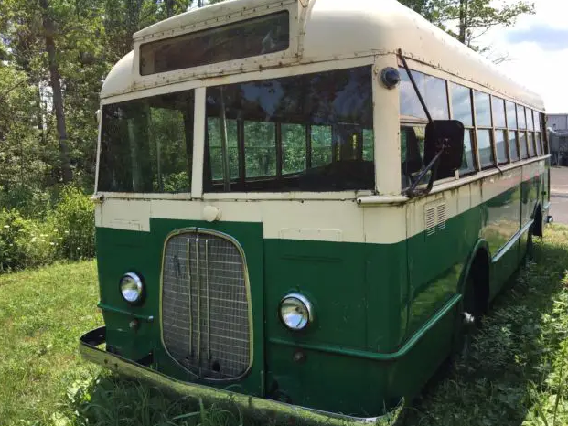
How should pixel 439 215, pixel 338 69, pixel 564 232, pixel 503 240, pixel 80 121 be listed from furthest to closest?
pixel 80 121
pixel 564 232
pixel 503 240
pixel 439 215
pixel 338 69

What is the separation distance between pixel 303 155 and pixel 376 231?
0.76 meters

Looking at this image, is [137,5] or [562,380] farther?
[137,5]

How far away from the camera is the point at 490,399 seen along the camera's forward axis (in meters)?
3.51

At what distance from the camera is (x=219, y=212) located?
324cm

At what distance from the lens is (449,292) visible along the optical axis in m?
3.67

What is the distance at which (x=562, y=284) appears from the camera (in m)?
6.33

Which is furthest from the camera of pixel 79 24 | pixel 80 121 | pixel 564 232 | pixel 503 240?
pixel 80 121

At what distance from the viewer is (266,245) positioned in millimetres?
3089

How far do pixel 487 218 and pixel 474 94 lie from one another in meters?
1.21

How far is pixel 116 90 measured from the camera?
3.77m

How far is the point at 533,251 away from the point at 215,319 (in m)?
6.92

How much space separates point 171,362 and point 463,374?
2354mm

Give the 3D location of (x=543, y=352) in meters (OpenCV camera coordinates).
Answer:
(2.23, 1.20, 4.21)

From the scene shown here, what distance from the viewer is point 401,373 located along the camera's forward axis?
2940 mm

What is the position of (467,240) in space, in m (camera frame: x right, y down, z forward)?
(1.52, 0.23, 4.07)

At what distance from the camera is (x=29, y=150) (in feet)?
61.9

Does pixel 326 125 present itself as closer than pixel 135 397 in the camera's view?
Yes

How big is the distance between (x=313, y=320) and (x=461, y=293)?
161cm

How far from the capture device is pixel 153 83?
3.53 meters

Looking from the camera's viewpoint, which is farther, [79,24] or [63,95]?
[63,95]

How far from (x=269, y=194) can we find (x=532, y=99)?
633 centimetres

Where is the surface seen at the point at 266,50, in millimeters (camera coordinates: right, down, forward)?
(-107, -995, 3003)
